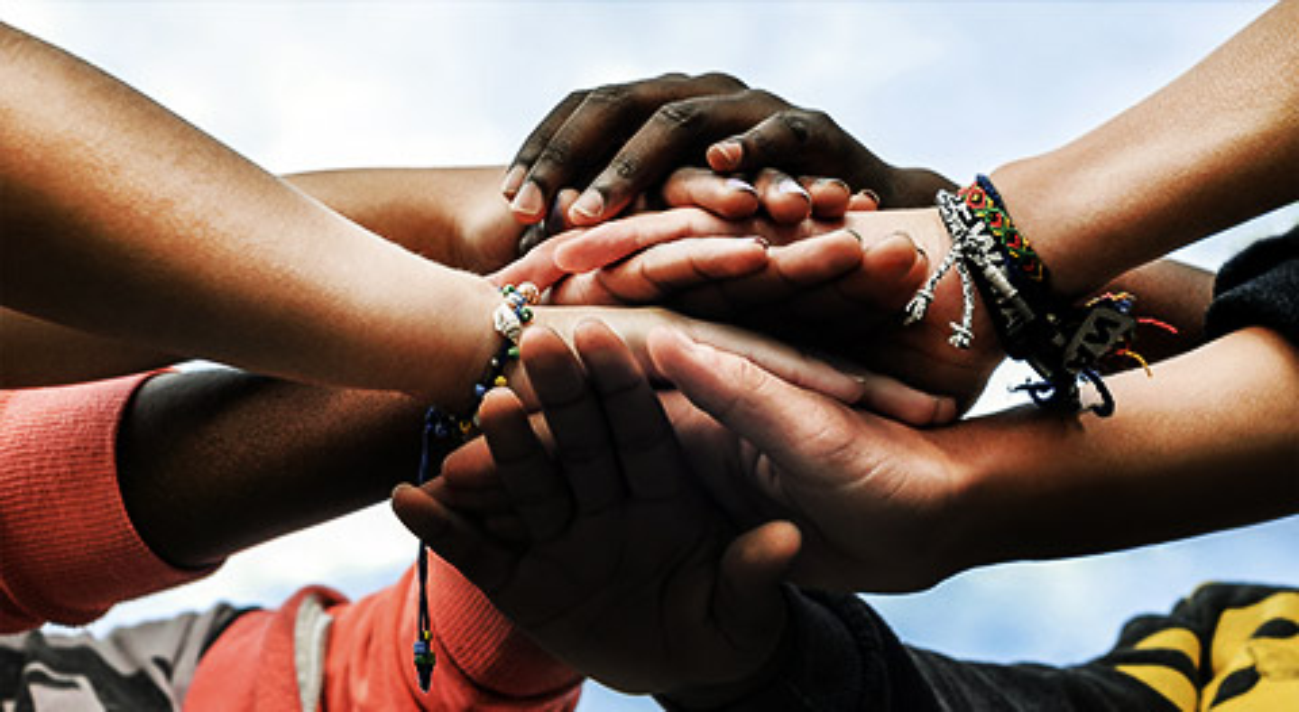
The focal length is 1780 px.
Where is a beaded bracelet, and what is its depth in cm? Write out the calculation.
Position in the image: (464, 429)
Edges: (420, 688), (507, 288)
Apparent size = sqrt((507 - 420)^2 + (688 - 288)^2) = 409 px
True size ≈ 15.0 cm
Distance = focal length * true size / apparent size = 1780 * 15.0 / 409 = 65.3 cm
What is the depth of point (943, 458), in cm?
63.5
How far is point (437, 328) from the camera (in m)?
0.625
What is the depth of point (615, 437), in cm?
63.4
